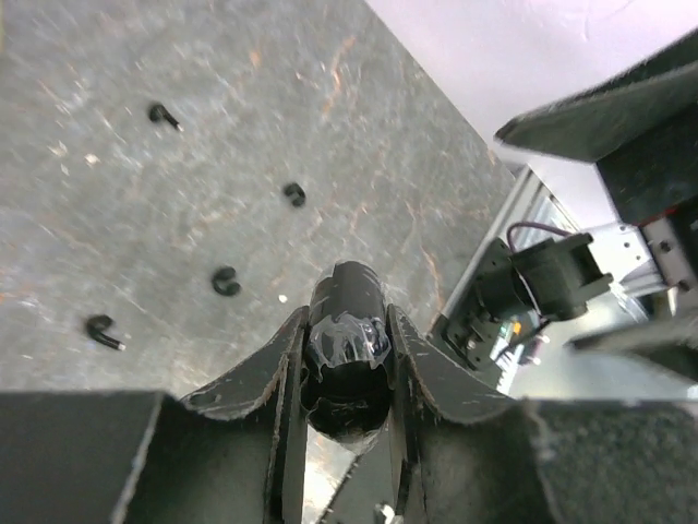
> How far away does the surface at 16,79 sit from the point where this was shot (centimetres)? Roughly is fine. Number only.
35
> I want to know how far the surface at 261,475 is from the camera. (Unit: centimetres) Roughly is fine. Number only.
6
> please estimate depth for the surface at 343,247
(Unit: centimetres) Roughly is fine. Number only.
47
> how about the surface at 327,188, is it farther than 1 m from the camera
no
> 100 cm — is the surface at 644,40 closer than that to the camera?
yes
